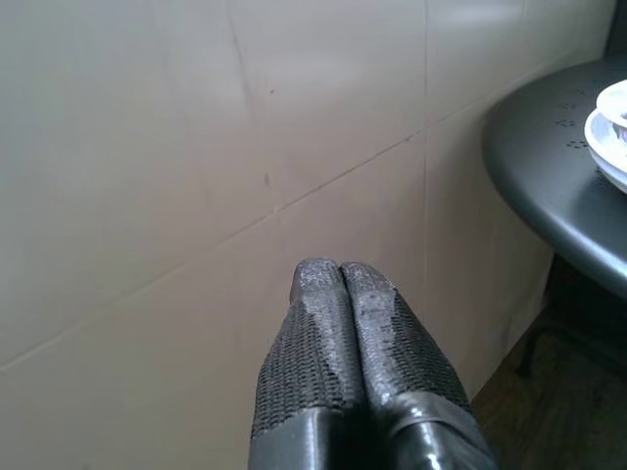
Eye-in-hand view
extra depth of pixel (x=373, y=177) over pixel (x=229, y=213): 9.5 centimeters
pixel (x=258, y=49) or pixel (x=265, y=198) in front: Pixel (x=258, y=49)
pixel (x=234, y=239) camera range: 26.3 centimeters
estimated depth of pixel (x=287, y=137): 26.3 centimeters
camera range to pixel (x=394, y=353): 6.0 centimeters
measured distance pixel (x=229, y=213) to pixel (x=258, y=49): 9.9 centimeters
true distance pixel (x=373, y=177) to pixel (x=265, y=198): 11.9 centimeters
